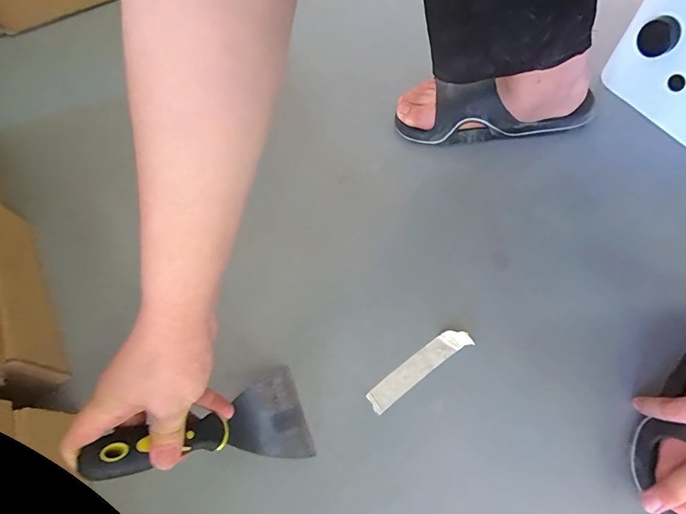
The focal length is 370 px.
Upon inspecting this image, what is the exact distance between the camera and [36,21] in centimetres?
78.9

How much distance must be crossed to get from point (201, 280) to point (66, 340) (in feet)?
1.355

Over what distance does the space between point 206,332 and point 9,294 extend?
386 mm

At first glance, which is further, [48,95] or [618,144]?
[48,95]

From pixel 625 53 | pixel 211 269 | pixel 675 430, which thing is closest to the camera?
pixel 211 269

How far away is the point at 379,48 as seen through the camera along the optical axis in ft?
2.550

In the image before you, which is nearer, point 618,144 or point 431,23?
point 431,23

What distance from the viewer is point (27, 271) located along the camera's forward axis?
49.9 centimetres

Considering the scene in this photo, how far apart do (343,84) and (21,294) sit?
66.0 cm

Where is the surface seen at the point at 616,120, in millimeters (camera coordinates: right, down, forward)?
(419, -209, 570)

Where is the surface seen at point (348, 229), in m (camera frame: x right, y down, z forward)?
(0.008, -0.040, 0.547)

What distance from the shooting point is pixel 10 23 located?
0.736m

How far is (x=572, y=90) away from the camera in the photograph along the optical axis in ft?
1.596

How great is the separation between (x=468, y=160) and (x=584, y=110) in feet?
0.546

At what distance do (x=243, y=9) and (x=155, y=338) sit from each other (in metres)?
0.214

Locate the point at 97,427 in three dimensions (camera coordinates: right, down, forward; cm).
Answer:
(-17.6, 12.2, 26.6)

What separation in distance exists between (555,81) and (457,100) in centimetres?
12.2

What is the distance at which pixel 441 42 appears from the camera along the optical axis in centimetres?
41.2

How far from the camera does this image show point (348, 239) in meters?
0.548

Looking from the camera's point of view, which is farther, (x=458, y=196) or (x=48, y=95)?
(x=48, y=95)

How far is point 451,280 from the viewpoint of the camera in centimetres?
58.5

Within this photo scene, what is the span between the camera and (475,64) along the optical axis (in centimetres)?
43.2

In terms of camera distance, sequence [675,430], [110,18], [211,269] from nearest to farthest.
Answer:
[211,269] < [675,430] < [110,18]
